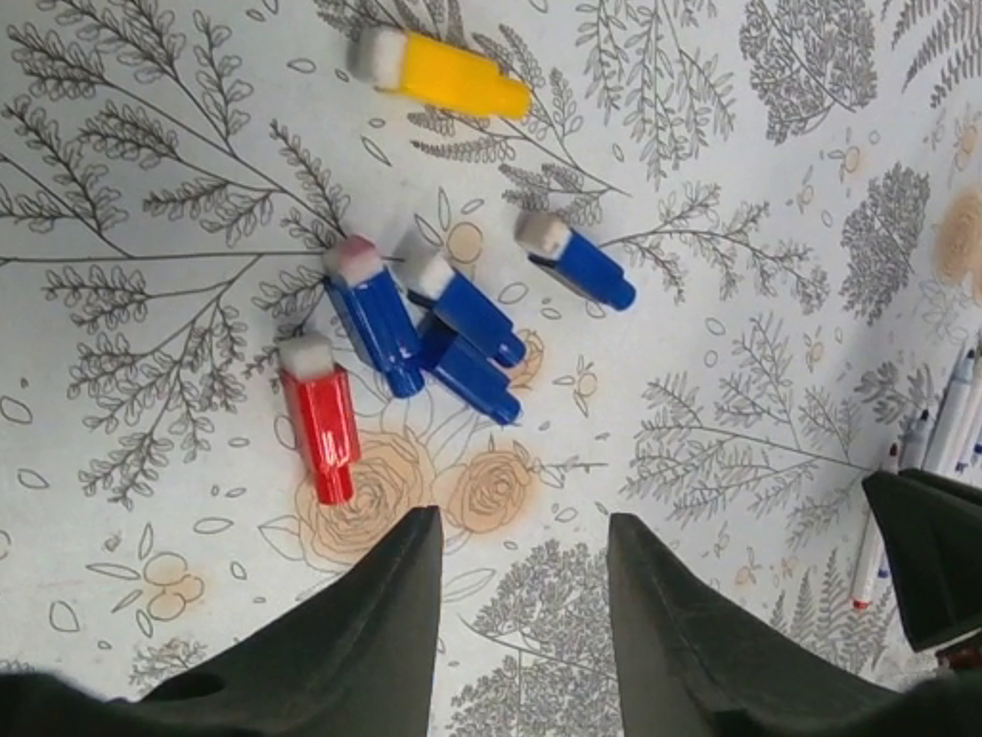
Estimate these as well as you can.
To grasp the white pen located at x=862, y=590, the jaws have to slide right.
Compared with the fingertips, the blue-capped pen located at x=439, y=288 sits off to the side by 2.2 cm to the left.
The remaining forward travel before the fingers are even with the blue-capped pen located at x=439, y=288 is 7.0 cm.
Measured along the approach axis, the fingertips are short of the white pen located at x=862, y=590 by 12.0 cm.
